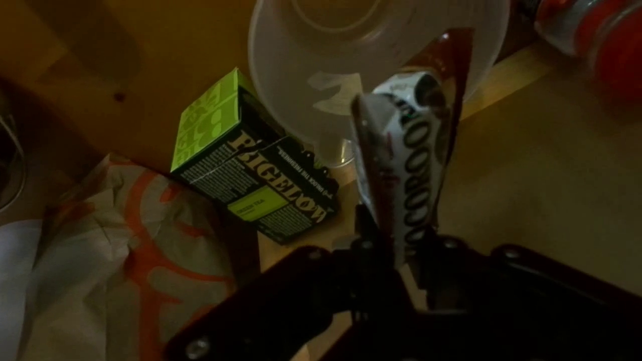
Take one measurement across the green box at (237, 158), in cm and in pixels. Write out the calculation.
Real span ≈ 15.0 cm
Endpoints: (190, 105), (303, 232)
Apparent span = √((303 - 190)² + (232 - 105)²) = 170 px
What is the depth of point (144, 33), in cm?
28.6
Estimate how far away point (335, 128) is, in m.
0.238
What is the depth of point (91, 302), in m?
0.241
